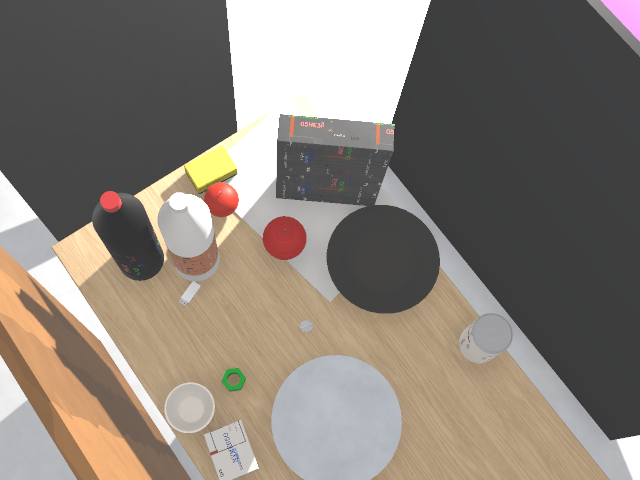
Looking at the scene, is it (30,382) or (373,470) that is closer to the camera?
(30,382)

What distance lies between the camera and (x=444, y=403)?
4.761ft

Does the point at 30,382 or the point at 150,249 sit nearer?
the point at 30,382

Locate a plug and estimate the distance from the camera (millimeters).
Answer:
[189, 293], 1481 millimeters

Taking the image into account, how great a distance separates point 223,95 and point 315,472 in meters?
1.12

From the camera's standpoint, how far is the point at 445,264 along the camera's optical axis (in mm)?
2364

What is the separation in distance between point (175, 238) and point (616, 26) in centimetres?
80.6

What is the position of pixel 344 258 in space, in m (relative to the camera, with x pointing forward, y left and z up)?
(1.519, -0.048, -0.036)

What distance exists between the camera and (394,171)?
8.005 ft

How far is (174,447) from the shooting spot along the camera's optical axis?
2.15 meters

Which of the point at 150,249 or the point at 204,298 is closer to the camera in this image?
the point at 150,249

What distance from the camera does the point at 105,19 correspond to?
1539mm

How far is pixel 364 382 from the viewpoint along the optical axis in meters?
1.44

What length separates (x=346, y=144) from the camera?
1316mm

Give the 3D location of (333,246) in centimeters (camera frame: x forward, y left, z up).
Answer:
(151.2, -2.6, -1.3)

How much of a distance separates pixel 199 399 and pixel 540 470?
0.64 m

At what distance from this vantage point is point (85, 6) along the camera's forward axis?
147.1 centimetres

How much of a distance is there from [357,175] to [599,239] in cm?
60.1
